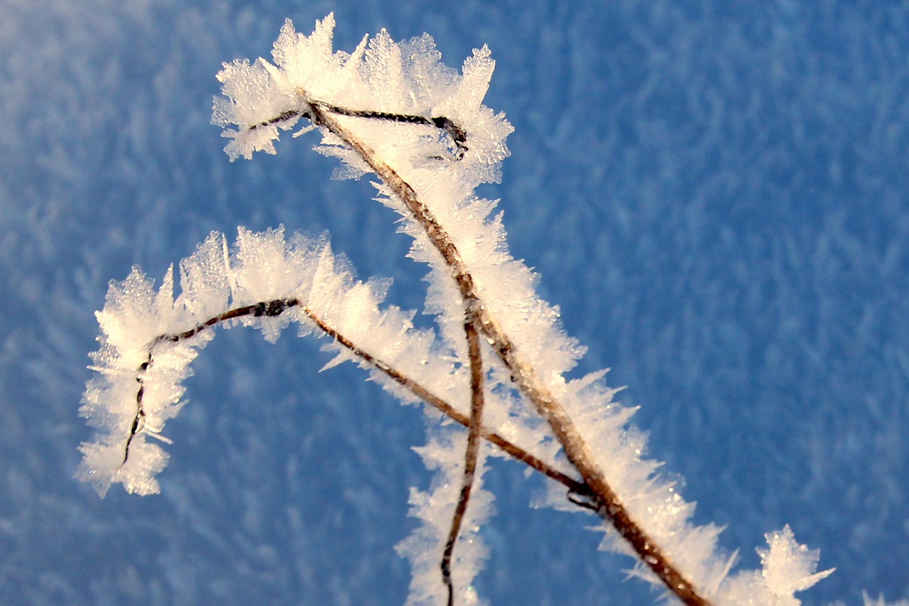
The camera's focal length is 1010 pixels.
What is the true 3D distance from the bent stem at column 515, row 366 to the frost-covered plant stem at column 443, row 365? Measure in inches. 0.4 inches
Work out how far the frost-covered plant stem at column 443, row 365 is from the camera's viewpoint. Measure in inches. 4.1 inches
